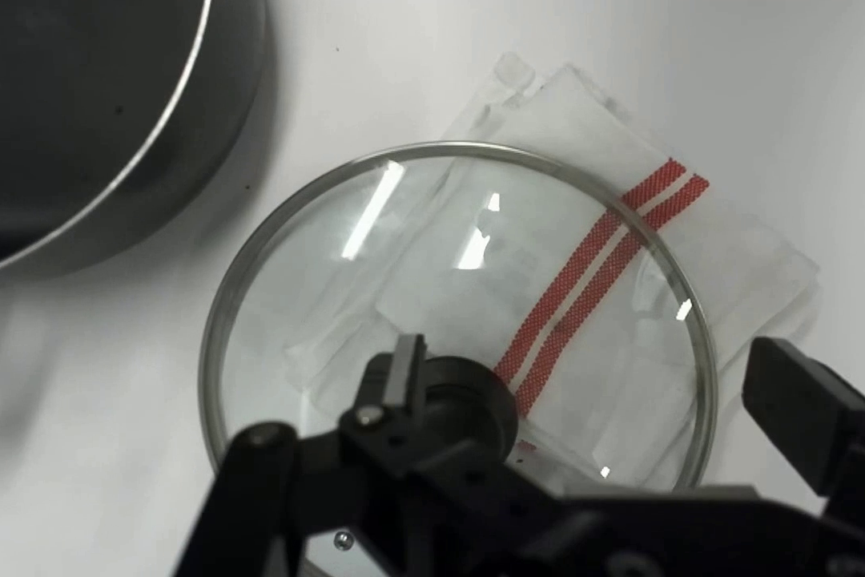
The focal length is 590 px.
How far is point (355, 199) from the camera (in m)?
0.29
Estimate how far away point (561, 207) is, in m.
0.27
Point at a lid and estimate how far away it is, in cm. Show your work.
Location: (459, 243)
Edge pixels: (218, 291), (707, 334)
Span in the image = √((707 − 218)² + (334 − 291)²) = 491 px
Actual span ≈ 23.3 cm
Distance = focal length × actual span ÷ span in the image = 590 × 23.3 ÷ 491 = 28.0 cm
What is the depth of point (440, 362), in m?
0.26
